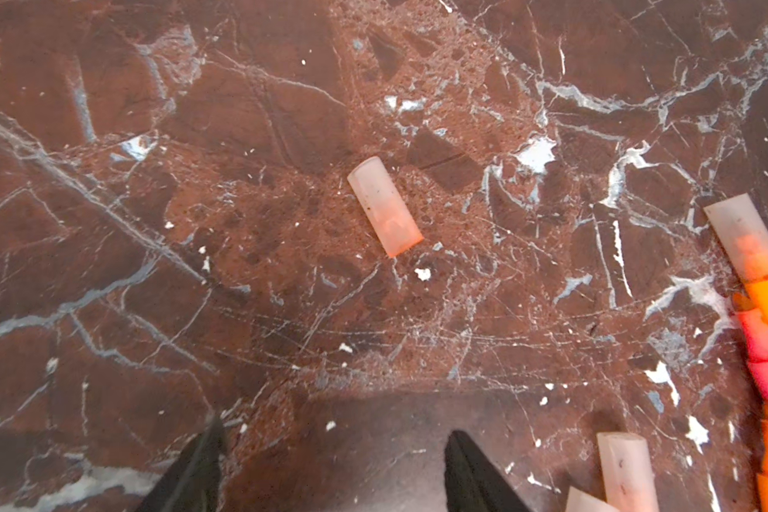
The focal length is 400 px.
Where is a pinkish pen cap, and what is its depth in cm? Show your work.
Location: (399, 233)
Endpoints: (360, 164), (407, 248)
Span in the image = √((407 − 360)² + (248 − 164)²) = 96 px
Physical span ≈ 3.6 cm
Distance = focal length × physical span / span in the image = 400 × 3.6 / 96 = 15.0 cm
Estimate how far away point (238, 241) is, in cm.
15.4
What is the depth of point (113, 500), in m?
0.13
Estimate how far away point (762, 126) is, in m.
0.20
